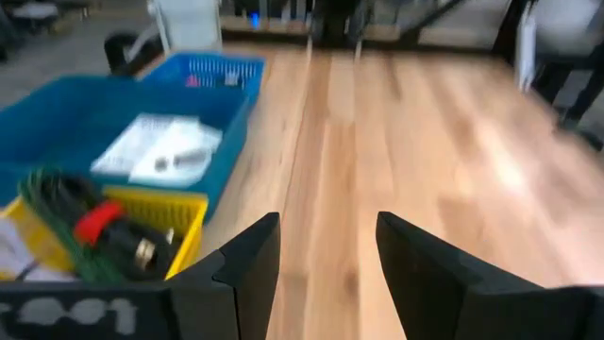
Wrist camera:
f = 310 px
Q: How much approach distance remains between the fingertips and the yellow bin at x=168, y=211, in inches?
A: 5.3 inches
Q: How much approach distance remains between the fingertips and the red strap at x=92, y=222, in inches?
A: 3.8 inches
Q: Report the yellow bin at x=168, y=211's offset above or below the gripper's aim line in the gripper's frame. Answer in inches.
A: 2.5 inches down
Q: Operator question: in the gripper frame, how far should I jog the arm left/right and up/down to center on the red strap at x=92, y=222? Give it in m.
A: 0.163 metres to the left; 0.053 metres down
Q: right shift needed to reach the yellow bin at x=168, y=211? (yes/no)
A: No
